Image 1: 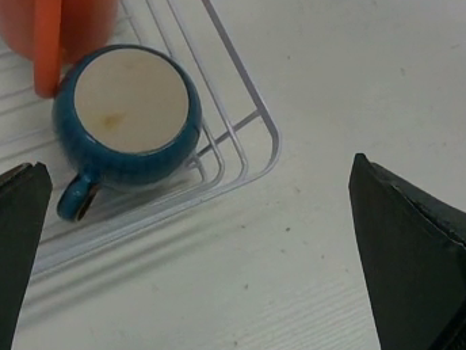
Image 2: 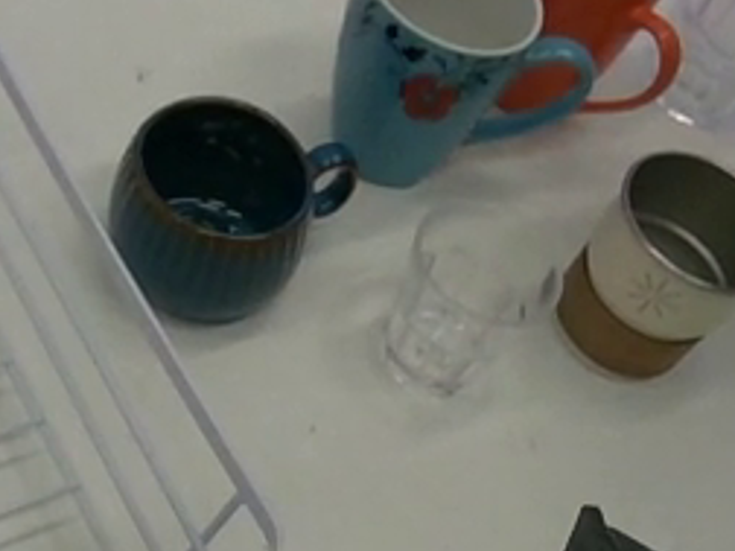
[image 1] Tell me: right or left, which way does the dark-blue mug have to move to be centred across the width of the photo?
right

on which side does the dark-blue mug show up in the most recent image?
left

